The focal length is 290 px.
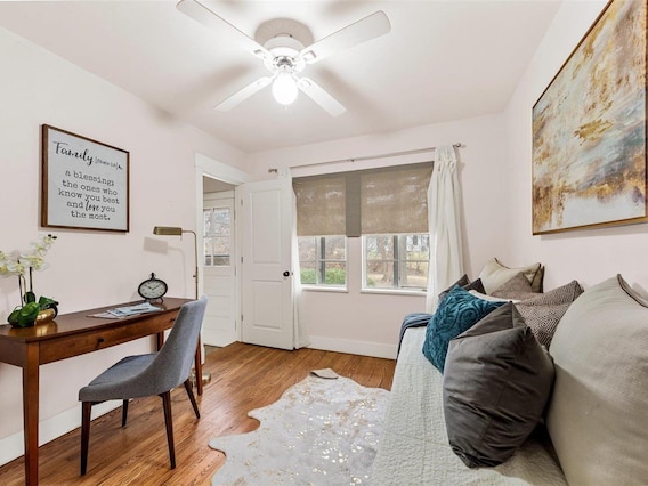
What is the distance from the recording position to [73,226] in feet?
6.29

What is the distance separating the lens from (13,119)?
5.43ft

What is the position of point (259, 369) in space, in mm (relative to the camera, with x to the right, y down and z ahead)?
(-656, 1267, 2895)

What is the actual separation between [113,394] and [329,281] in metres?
2.43

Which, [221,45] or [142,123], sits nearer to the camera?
[221,45]

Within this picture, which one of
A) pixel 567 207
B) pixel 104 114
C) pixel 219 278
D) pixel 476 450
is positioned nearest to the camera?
pixel 476 450

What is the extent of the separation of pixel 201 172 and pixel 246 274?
1367mm

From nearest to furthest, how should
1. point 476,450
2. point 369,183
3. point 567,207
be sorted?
point 476,450 → point 567,207 → point 369,183

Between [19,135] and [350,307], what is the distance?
10.2 feet

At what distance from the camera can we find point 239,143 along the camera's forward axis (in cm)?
349

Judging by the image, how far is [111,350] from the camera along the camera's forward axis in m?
2.14

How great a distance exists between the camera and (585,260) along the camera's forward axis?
135 cm

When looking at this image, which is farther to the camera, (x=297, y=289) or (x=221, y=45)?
(x=297, y=289)

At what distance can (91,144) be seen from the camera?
2036mm

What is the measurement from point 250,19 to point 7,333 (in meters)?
2.10

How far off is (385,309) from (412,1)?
2.66m

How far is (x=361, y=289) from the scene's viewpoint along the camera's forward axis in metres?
3.37

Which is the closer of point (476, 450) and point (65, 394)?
point (476, 450)

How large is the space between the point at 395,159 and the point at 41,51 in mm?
2982

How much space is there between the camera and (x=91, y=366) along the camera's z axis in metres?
2.02

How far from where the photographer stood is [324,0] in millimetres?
1474

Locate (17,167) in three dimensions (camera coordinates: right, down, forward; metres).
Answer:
(-1.85, -0.46, 1.68)

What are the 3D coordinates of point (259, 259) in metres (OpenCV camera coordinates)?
(-0.82, 0.21, 3.64)
